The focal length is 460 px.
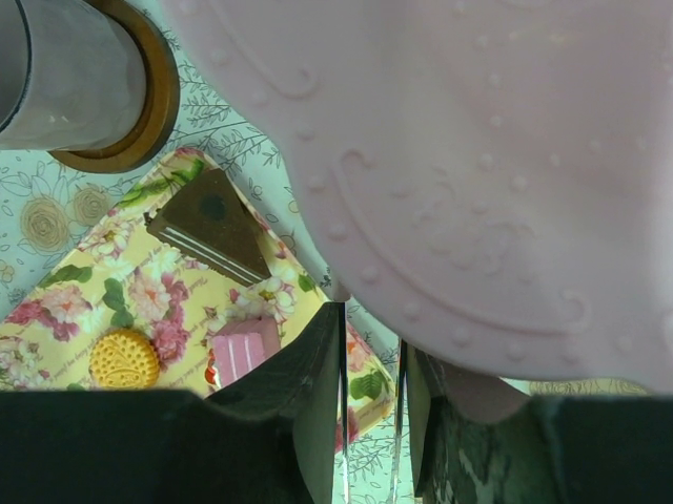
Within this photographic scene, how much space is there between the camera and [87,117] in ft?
0.828

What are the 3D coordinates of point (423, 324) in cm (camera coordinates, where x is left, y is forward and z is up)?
(-1.2, 6.3, -1.0)

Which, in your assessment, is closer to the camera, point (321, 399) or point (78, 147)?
point (321, 399)

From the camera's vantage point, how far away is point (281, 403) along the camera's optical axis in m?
0.070

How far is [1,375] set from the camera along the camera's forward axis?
0.367 metres

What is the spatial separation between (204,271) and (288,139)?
259mm

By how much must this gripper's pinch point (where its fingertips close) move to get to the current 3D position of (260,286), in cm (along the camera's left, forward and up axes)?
(6.1, 15.3, -0.2)

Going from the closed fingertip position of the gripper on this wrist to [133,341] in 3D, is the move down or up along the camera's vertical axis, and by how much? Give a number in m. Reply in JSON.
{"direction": "down", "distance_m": 0.040}

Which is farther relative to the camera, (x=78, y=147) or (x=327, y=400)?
(x=78, y=147)

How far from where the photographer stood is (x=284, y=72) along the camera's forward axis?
0.063 m

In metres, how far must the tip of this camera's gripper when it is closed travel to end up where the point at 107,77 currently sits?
0.205

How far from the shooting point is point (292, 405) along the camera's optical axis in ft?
0.224

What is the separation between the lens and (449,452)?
2.41 inches

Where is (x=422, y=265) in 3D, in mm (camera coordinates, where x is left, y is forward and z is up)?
(-12, 63, -2)

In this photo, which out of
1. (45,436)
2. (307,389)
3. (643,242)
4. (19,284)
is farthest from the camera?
(19,284)

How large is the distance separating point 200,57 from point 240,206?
21.7cm

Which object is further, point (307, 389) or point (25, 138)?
point (25, 138)

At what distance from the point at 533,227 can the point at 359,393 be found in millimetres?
258

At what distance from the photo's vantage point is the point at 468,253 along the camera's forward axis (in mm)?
62

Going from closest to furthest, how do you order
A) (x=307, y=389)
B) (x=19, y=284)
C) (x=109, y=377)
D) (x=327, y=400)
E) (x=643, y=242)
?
1. (x=643, y=242)
2. (x=307, y=389)
3. (x=327, y=400)
4. (x=109, y=377)
5. (x=19, y=284)

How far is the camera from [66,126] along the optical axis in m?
0.246

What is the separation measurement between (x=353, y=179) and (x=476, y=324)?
0.088 feet

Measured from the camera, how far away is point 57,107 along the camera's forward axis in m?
0.230

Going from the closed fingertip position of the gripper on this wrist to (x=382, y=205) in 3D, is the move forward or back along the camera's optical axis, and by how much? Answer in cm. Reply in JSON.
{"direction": "back", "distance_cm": 8.5}

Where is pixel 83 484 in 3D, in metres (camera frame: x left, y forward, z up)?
(0.017, 0.031, -0.016)

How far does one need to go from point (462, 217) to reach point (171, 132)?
279 millimetres
